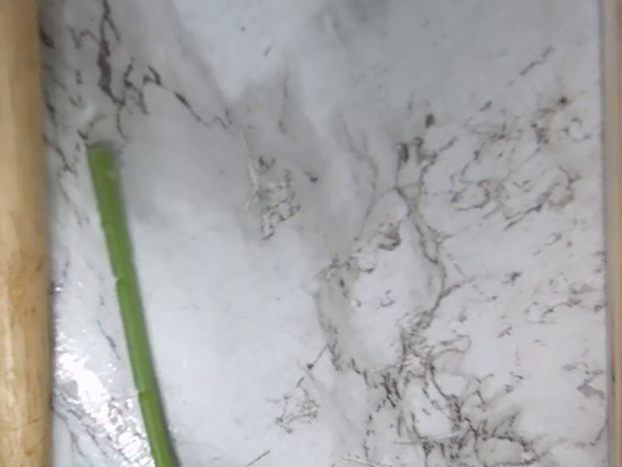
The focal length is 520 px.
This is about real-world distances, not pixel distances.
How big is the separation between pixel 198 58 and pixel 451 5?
63mm

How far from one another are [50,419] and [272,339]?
0.07 meters

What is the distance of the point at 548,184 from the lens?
0.17 metres

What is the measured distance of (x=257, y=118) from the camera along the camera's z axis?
131mm

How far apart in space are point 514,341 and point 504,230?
1.63 inches

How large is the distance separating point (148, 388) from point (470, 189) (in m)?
0.11

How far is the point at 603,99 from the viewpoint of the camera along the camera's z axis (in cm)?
16.4

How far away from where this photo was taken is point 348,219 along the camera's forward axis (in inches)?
5.89

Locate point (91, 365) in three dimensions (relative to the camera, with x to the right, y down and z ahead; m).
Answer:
(-0.063, 0.036, 0.139)

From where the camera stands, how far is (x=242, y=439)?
0.546 feet

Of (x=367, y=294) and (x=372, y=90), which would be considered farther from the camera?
(x=367, y=294)

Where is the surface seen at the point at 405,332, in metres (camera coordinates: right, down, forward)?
(0.029, 0.030, 0.172)

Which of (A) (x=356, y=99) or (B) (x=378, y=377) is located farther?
(B) (x=378, y=377)

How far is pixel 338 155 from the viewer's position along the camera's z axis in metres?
0.14

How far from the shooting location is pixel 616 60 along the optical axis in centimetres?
15.7

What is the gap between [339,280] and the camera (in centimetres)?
15.6

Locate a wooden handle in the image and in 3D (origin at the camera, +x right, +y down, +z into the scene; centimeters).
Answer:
(1, 207), at (-6.6, -0.5, 10.2)

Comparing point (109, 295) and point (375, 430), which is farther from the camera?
point (375, 430)
